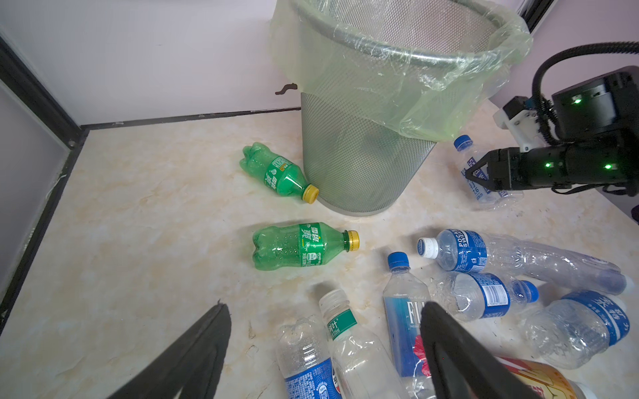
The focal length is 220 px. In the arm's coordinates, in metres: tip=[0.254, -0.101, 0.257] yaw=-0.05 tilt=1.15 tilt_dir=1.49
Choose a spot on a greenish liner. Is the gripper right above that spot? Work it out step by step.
Greenish liner: pixel (432, 86)
Where the gripper would land: (308, 360)
Gap right in the image ≈ 0.098 m
Gap up in the image ≈ 0.169 m
Image right, in the arm's axes = (cos(yaw), sin(yaw)) = (cos(-0.05), sin(-0.05)) = (0.999, -0.050)
Image up, in the arm's axes = (-sin(yaw), cos(yaw)) = (0.050, 0.999)
Move = gap right × image right + gap up × image up = 0.098 × (0.999, -0.050) + 0.169 × (0.050, 0.999) = (0.106, 0.164) m
Target = tip + move = (0.254, -0.101) + (0.106, 0.164) = (0.360, 0.063) m
Length of the move = √(0.106² + 0.164²) = 0.195 m
Lined up (within 0.02 m)? 0.195 ≥ 0.02, so no
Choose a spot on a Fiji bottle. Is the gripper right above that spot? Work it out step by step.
Fiji bottle: pixel (404, 311)
Where the gripper would land: (308, 360)
Gap right in the image ≈ 0.125 m
Gap up in the image ≈ 0.048 m
Image right, in the arm's axes = (cos(yaw), sin(yaw)) = (cos(-0.05), sin(-0.05)) = (0.999, -0.050)
Image up, in the arm's axes = (-sin(yaw), cos(yaw)) = (0.050, 0.999)
Move = gap right × image right + gap up × image up = 0.125 × (0.999, -0.050) + 0.048 × (0.050, 0.999) = (0.127, 0.042) m
Target = tip + move = (0.254, -0.101) + (0.127, 0.042) = (0.381, -0.059) m
Length of the move = √(0.127² + 0.042²) = 0.134 m
Lined up (within 0.02 m)? 0.134 ≥ 0.02, so no
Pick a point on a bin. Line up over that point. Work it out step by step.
Bin: pixel (363, 165)
Where the gripper would land: (308, 360)
Gap right in the image ≈ 0.070 m
Gap up in the image ≈ 0.206 m
Image right, in the arm's axes = (cos(yaw), sin(yaw)) = (cos(-0.05), sin(-0.05)) = (0.999, -0.050)
Image up, in the arm's axes = (-sin(yaw), cos(yaw)) = (0.050, 0.999)
Move = gap right × image right + gap up × image up = 0.070 × (0.999, -0.050) + 0.206 × (0.050, 0.999) = (0.080, 0.202) m
Target = tip + move = (0.254, -0.101) + (0.080, 0.202) = (0.334, 0.101) m
Length of the move = √(0.080² + 0.202²) = 0.217 m
Lined up before the move (within 0.02 m)? 0.217 ≥ 0.02, so no
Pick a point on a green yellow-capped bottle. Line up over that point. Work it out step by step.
Green yellow-capped bottle: pixel (300, 245)
Where the gripper would land: (308, 360)
Gap right in the image ≈ -0.015 m
Gap up in the image ≈ 0.124 m
Image right, in the arm's axes = (cos(yaw), sin(yaw)) = (cos(-0.05), sin(-0.05)) = (0.999, -0.050)
Image up, in the arm's axes = (-sin(yaw), cos(yaw)) = (0.050, 0.999)
Move = gap right × image right + gap up × image up = -0.015 × (0.999, -0.050) + 0.124 × (0.050, 0.999) = (-0.009, 0.125) m
Target = tip + move = (0.254, -0.101) + (-0.009, 0.125) = (0.245, 0.024) m
Length of the move = √((-0.009)² + 0.125²) = 0.125 m
Lined up before the move (within 0.02 m)? 0.125 ≥ 0.02, so no
